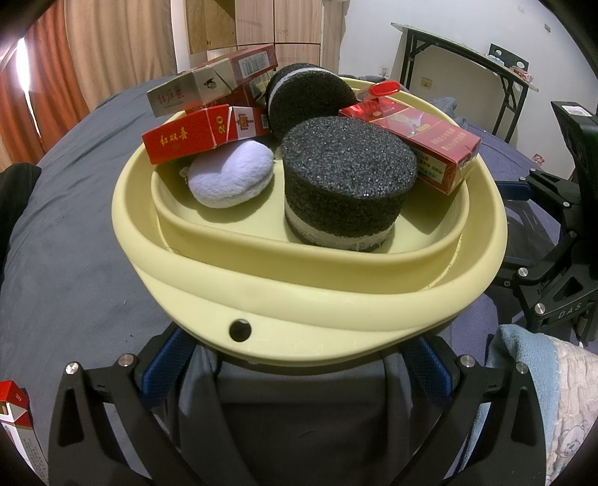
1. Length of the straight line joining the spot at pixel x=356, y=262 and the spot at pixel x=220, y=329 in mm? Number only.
47
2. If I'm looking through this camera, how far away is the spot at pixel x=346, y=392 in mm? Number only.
78
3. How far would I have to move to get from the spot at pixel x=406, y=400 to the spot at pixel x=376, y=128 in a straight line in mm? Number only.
125
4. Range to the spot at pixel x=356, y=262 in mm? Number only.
73
